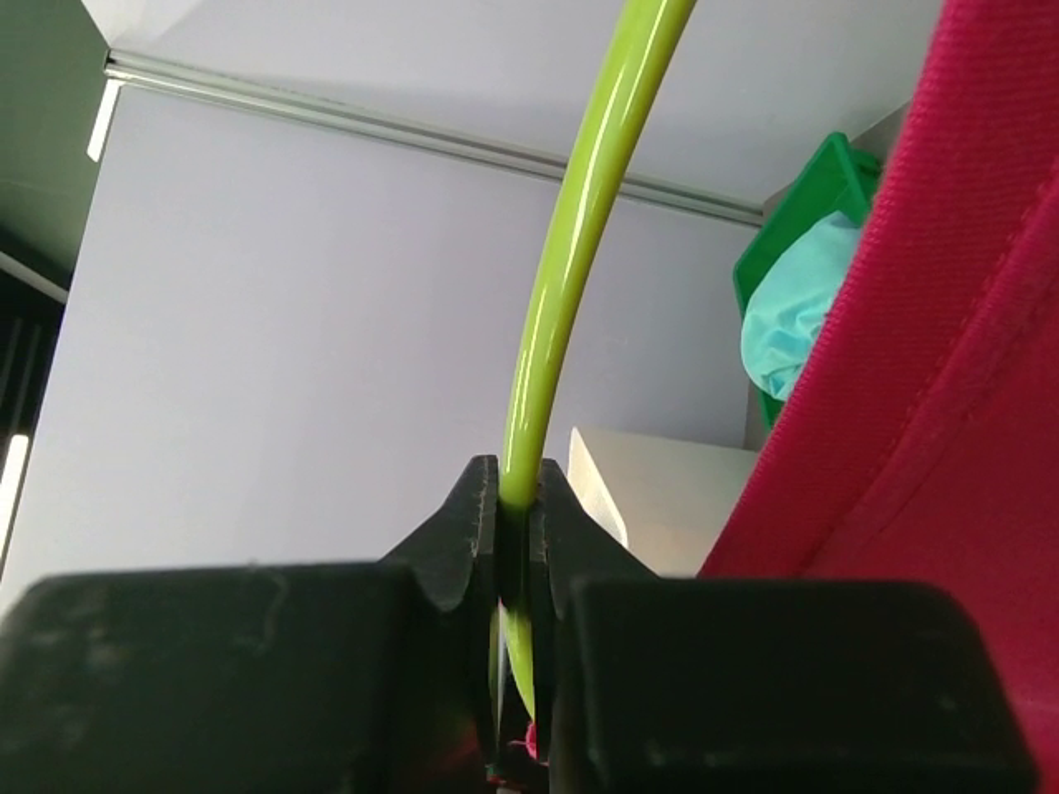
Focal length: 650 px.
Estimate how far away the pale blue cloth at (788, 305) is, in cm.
67.1
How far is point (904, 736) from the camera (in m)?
0.029
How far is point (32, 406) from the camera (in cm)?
249.9
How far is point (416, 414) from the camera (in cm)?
87.4
